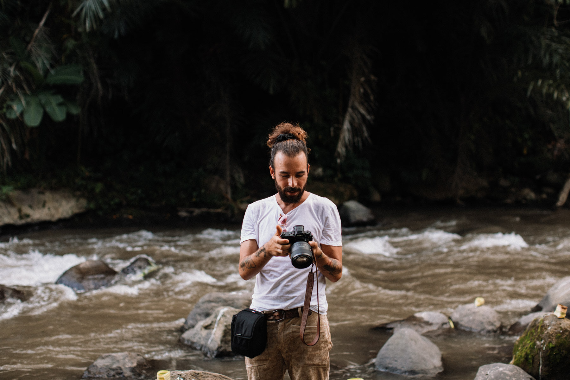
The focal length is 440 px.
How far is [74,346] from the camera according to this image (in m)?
3.87

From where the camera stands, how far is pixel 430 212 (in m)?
10.4

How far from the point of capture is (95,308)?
4855mm

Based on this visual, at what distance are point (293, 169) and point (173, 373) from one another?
4.06 feet

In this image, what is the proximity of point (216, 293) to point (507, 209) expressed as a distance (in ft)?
27.4

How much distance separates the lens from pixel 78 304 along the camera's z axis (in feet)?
16.3

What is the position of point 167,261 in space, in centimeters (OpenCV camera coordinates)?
(-180, 110, 675)

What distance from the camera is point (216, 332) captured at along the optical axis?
12.2 feet

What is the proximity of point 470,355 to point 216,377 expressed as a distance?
2.28 metres

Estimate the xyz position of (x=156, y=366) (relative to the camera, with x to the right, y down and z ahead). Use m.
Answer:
(-1.02, 1.40, 3.48)

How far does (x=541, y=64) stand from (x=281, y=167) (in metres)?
9.30

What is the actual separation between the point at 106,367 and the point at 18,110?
6.22m

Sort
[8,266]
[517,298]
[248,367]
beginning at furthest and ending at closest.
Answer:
1. [8,266]
2. [517,298]
3. [248,367]

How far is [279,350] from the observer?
1.89m

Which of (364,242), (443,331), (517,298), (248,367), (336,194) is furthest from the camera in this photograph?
(336,194)

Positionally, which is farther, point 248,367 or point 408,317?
point 408,317

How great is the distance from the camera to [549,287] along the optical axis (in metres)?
5.32

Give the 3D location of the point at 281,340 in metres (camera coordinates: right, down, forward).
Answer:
(-0.02, 0.64, 1.86)

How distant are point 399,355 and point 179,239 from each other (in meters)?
5.57

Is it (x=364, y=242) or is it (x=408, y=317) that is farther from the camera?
(x=364, y=242)

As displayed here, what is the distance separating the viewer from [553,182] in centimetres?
1172

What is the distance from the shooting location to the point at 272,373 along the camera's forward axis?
74.7 inches
